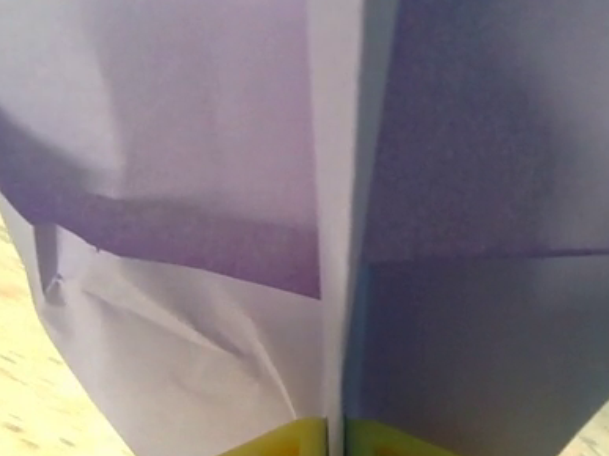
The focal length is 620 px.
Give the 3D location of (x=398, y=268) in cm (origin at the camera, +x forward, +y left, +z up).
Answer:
(11.7, -1.8, -0.8)

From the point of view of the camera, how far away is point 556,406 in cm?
12.3

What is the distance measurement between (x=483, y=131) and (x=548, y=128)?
1.3 centimetres

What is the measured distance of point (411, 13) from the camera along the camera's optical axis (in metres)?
0.113

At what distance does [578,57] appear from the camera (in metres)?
0.115

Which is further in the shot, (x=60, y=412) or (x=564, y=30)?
(x=60, y=412)

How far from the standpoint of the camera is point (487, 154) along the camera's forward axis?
11.5 centimetres

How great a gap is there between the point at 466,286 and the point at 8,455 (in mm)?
133

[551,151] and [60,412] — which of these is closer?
[551,151]

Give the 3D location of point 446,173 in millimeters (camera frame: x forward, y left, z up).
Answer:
(116, -27, 10)

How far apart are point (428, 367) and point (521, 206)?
35 mm

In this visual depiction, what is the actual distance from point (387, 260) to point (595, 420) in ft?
0.198

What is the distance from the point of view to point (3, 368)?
16.7cm

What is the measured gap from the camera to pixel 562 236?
0.118m

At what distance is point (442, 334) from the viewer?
0.117 meters

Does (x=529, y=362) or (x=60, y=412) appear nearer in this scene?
(x=529, y=362)

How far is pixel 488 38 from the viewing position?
113 millimetres
